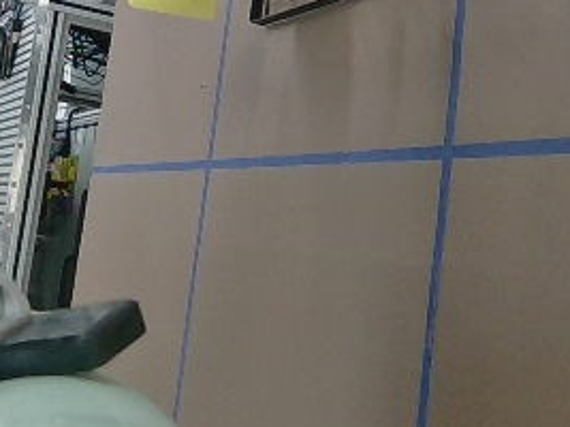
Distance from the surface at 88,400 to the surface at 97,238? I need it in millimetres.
1188 millimetres
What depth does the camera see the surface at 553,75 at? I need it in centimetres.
Around 63.9 centimetres.
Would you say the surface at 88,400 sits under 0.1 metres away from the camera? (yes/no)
no
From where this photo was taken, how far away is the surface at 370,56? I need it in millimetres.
Approximately 822 millimetres.
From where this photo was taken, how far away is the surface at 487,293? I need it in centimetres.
Maybe 67.1 centimetres.
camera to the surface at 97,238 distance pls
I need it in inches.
53.6 inches.
